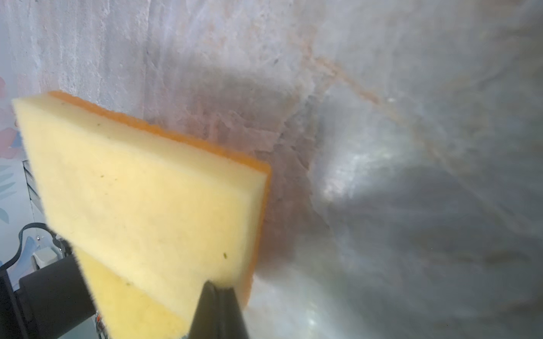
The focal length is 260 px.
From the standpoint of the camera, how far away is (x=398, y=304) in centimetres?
9.6

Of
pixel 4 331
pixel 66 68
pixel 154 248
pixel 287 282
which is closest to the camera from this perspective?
pixel 154 248

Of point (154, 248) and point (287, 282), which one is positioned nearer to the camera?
point (154, 248)

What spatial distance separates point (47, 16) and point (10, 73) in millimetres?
268

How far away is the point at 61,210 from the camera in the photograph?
0.365ft

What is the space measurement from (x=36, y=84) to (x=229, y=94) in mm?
307

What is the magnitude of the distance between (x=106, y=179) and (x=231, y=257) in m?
0.056

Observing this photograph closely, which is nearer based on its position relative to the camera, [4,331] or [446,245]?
[446,245]

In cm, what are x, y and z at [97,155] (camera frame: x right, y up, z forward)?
(-6.6, 0.5, 8.7)

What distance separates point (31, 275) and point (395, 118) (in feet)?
0.984

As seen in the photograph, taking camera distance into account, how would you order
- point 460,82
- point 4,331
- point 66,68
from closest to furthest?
point 460,82 < point 4,331 < point 66,68

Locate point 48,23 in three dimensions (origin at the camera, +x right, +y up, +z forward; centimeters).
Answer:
(-20.9, 13.0, 19.7)

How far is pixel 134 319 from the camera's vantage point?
0.391ft

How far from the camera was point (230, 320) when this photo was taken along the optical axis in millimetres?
74

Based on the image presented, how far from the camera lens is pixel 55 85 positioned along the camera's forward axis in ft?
0.723

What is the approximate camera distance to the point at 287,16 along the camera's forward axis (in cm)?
8.8

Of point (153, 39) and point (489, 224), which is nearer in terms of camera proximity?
point (489, 224)

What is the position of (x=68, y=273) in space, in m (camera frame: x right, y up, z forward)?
(-0.190, -0.092, 0.215)

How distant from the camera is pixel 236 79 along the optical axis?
0.105m

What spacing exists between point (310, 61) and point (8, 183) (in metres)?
0.565

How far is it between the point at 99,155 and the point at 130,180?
0.017m

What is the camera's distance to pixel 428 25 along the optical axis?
7.2 cm

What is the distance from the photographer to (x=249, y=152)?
0.111m
